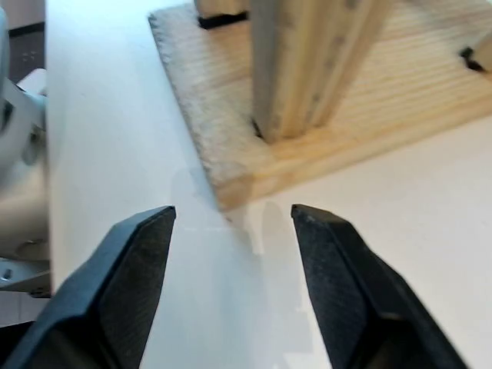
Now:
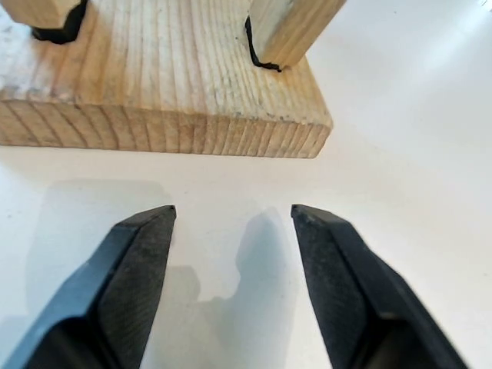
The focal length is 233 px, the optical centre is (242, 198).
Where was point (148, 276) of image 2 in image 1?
on the gripper
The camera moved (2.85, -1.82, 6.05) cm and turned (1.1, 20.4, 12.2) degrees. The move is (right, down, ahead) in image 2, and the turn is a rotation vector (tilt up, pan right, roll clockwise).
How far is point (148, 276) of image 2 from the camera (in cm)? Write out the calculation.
In image 1: it moves with the camera, so can't triangulate
Depth by eye ≈ 7.6 cm
